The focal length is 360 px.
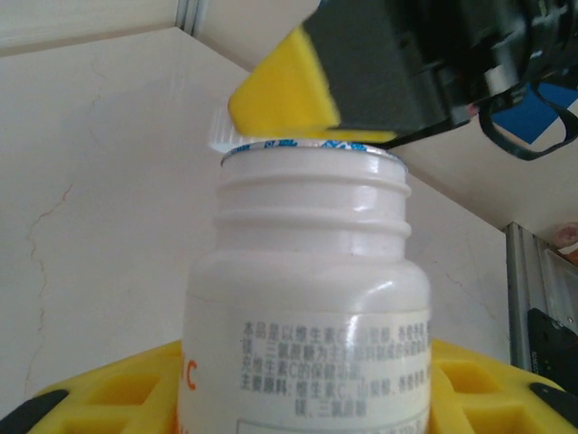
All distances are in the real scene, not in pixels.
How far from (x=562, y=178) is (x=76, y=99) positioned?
0.73 m

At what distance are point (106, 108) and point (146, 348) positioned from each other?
0.31 m

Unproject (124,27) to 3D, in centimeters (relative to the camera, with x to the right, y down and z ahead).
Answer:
(-28.1, -32.0, 59.7)

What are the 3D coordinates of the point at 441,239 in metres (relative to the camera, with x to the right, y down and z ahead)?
(0.222, 0.033, 0.519)

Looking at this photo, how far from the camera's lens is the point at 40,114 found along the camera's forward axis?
0.39m

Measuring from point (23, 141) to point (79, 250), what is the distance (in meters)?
0.15

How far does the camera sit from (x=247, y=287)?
52 mm

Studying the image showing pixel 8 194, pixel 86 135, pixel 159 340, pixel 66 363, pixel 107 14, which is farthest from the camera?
pixel 107 14

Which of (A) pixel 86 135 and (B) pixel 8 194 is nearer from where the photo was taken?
(B) pixel 8 194

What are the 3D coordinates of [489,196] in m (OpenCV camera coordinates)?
(0.363, -0.036, 0.639)

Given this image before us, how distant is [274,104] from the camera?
0.13m

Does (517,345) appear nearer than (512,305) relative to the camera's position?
Yes

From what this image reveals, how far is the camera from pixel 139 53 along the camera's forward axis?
0.56 metres

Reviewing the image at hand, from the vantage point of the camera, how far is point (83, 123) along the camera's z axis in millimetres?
407

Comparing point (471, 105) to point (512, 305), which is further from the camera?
point (512, 305)

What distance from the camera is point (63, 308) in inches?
10.48

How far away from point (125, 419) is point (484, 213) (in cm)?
72.0

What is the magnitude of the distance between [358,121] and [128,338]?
0.24m

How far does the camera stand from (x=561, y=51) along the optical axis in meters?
0.16

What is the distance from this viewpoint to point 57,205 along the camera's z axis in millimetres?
323

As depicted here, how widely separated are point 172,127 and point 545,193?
609mm

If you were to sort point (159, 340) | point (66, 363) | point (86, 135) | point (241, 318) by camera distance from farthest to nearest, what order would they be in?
point (86, 135) > point (159, 340) > point (66, 363) > point (241, 318)

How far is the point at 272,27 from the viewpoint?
0.66m
